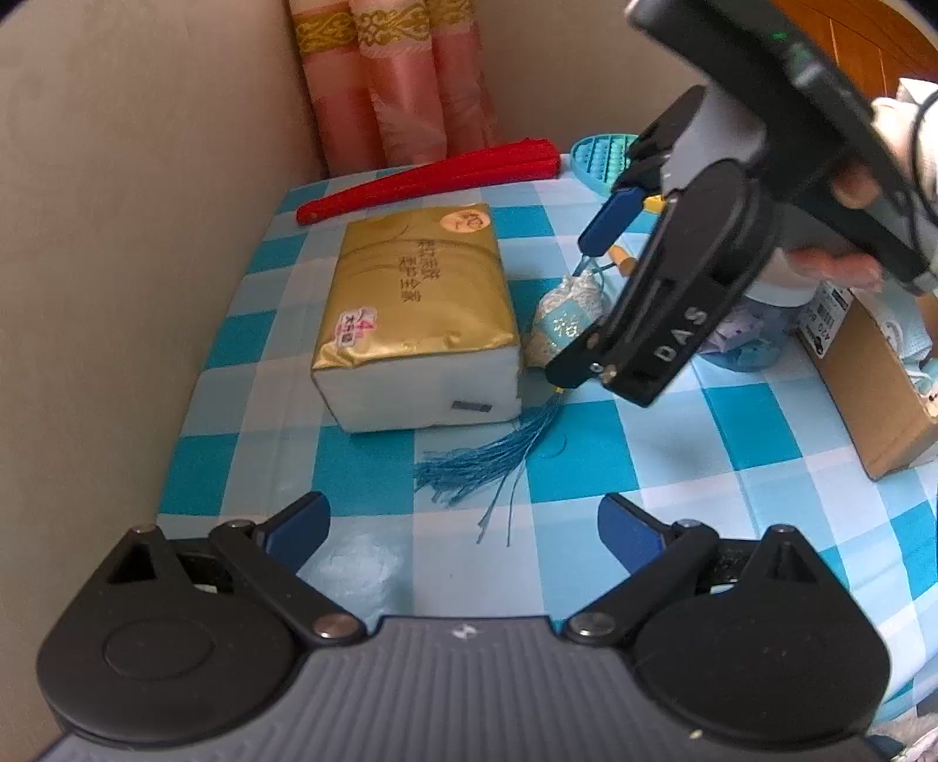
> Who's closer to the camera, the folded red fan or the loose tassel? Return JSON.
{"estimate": "loose tassel"}
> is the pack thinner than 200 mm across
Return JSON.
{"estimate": true}
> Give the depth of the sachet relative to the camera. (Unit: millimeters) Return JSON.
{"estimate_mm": 248}
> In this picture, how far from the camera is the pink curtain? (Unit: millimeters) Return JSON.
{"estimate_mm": 430}
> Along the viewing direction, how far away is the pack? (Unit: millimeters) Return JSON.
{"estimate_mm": 202}
